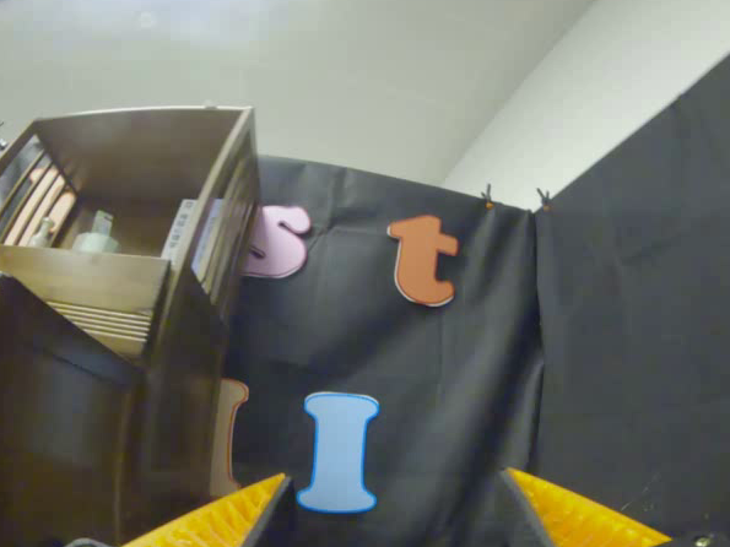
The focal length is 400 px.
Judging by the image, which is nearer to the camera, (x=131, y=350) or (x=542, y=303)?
(x=131, y=350)

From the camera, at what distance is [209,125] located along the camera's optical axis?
0.70 m

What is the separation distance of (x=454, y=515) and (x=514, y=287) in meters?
0.70

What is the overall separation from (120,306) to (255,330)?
0.48 meters

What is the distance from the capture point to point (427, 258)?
42.99 inches

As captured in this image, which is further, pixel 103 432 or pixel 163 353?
pixel 163 353

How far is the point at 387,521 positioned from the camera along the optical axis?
2.211 feet

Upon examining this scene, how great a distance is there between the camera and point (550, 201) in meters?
1.07

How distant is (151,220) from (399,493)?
0.92 metres

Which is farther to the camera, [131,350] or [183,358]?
[183,358]

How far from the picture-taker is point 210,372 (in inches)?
27.62

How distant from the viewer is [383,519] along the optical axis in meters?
0.68

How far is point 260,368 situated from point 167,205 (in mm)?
514

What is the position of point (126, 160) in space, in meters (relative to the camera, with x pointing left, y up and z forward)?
(0.559, 0.318, 0.771)

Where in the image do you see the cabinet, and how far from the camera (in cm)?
(93, 356), 30.6 cm

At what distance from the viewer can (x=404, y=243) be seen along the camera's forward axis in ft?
3.63

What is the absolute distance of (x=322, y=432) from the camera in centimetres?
78.4

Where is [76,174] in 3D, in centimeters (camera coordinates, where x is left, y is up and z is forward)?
(75.4, 31.8, 79.9)
